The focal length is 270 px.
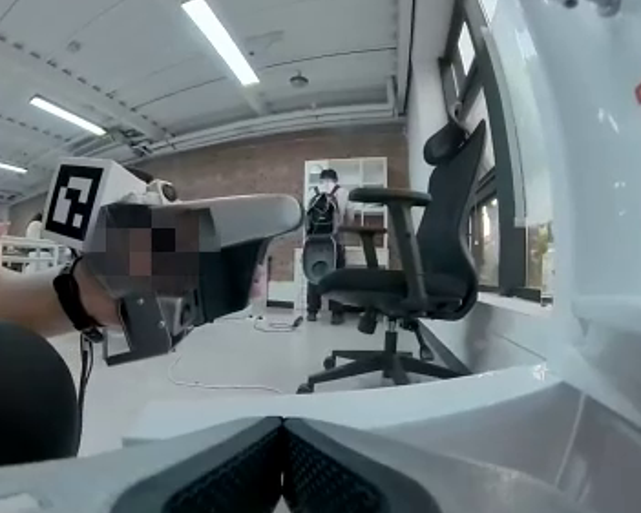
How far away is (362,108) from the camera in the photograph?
10.728 feet

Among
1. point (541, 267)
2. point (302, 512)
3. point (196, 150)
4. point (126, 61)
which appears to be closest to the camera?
point (302, 512)

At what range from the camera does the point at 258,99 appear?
3.541 m

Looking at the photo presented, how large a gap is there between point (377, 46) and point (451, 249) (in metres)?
2.705

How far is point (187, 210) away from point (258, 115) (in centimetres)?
425.1

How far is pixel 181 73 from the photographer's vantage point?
2.855 metres

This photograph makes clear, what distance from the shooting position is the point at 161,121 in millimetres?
3771

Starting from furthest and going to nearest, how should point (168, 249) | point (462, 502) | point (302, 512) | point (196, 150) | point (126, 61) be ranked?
point (196, 150) > point (126, 61) > point (168, 249) > point (302, 512) > point (462, 502)

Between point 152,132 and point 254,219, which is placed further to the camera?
point 152,132

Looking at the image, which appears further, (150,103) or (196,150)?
(196,150)

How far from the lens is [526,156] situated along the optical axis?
128.1 centimetres

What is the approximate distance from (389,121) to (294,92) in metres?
1.282

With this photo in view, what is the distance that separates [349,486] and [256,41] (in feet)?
11.327

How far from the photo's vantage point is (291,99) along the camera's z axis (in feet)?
11.698

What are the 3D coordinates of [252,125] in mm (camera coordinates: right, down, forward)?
(-934, -1907, 3733)

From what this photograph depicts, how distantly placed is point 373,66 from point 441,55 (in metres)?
0.825

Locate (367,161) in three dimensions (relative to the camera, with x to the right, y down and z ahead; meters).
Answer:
(0.592, -1.170, 3.352)

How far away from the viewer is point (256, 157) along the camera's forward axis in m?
3.876

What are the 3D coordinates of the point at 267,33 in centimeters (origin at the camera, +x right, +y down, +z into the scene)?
(-48.1, -229.4, 241.3)

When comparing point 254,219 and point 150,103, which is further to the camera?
point 150,103

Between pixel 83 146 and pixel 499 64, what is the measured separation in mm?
5805

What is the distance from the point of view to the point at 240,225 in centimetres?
17.4

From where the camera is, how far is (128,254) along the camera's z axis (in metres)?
0.154
